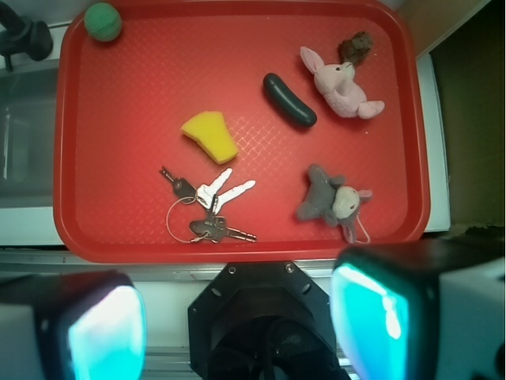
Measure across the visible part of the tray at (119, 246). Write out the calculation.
Actual span ≈ 40.9 cm
Edges: (55, 131), (423, 131)
Span in the image = 423 - 55 = 368 px
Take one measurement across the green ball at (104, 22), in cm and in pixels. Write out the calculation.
Actual span ≈ 4.0 cm
Edges: (84, 22), (122, 22)
Span in the image = 122 - 84 = 38 px
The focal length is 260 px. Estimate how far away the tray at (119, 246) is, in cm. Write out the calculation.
Depth = focal length · actual span / span in the image = 260 · 40.9 / 368 = 28.9 cm
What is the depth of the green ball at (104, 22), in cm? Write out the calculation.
Depth = focal length · actual span / span in the image = 260 · 4.0 / 38 = 27.4 cm
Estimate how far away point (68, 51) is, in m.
0.276
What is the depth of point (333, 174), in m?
0.291
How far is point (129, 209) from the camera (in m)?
0.281
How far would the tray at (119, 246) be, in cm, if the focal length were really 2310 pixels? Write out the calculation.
Depth = focal length · actual span / span in the image = 2310 · 40.9 / 368 = 256.7 cm
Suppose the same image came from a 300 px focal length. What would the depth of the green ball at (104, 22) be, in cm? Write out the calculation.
Depth = focal length · actual span / span in the image = 300 · 4.0 / 38 = 31.6 cm
